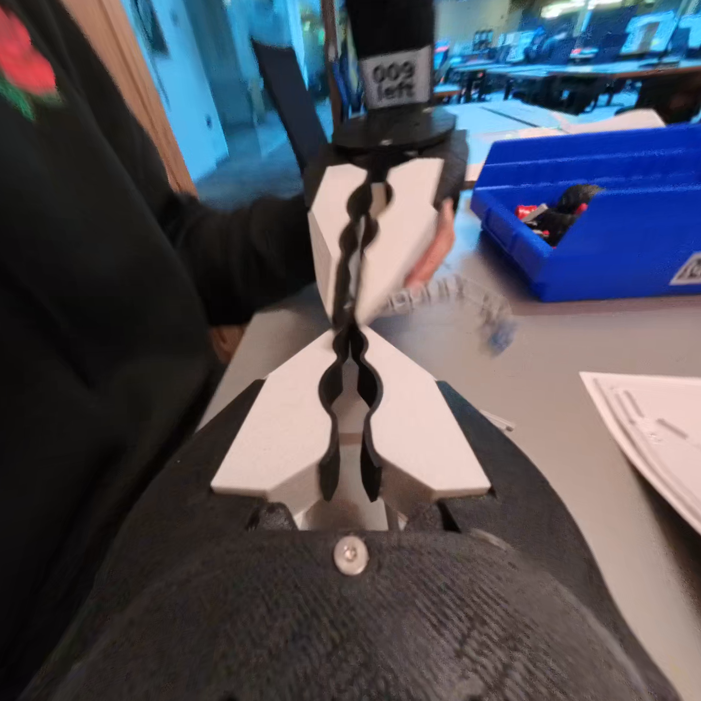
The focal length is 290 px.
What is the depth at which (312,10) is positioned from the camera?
472.3 cm

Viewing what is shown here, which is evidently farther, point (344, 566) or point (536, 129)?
point (536, 129)

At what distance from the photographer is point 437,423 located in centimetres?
7.9

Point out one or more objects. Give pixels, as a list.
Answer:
- grey angled Lego beam [422, 294]

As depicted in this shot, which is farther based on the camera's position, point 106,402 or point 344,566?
point 106,402

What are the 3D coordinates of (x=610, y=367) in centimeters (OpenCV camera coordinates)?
(20.1, 1.3, 22.7)

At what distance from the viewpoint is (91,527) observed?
0.146 meters

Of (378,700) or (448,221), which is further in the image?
(448,221)

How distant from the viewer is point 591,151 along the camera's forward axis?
1.207ft

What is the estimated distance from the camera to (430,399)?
0.288 ft

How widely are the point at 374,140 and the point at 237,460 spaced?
0.598ft

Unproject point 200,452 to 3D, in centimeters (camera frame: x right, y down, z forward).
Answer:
(-3.6, 2.5, 7.1)

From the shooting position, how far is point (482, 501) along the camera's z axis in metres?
0.062

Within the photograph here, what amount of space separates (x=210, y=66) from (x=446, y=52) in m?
3.538

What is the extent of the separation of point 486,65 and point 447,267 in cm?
548.5

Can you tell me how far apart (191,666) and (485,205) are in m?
0.430

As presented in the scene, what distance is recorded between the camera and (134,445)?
0.577 feet

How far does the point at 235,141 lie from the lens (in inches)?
183.09
